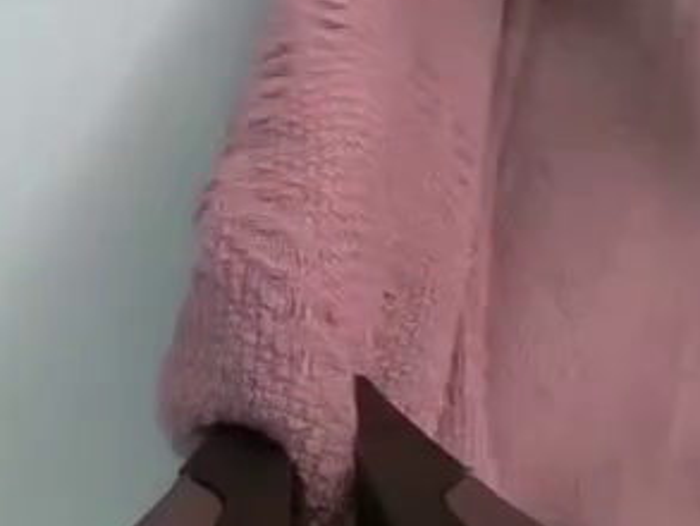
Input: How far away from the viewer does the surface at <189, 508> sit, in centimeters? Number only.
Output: 6.5
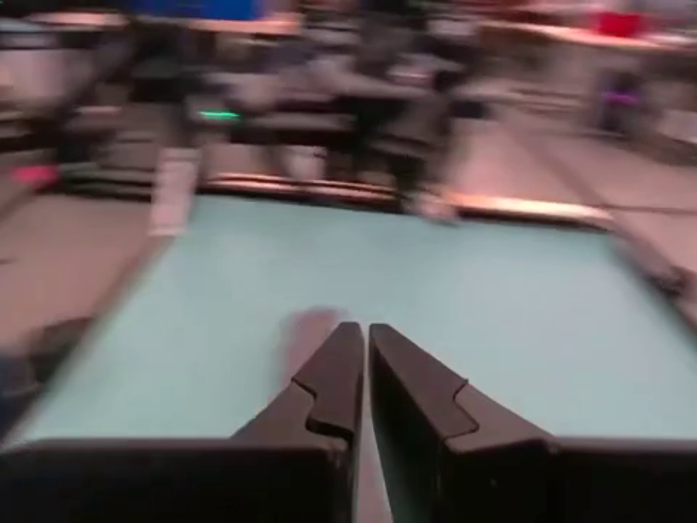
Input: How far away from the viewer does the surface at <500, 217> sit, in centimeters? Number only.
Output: 85.6
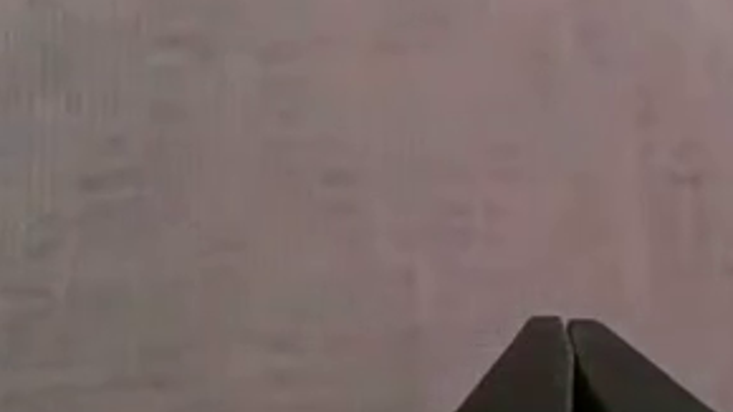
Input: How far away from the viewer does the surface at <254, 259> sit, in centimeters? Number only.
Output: 17.1
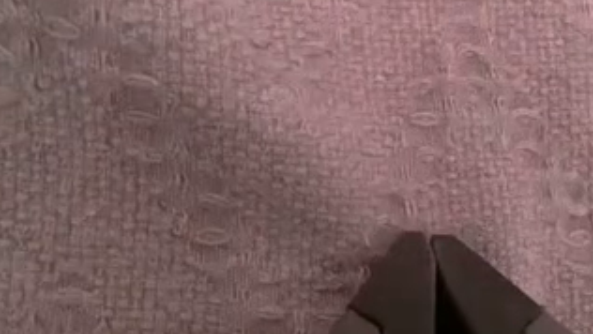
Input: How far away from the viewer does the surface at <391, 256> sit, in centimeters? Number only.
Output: 9.3
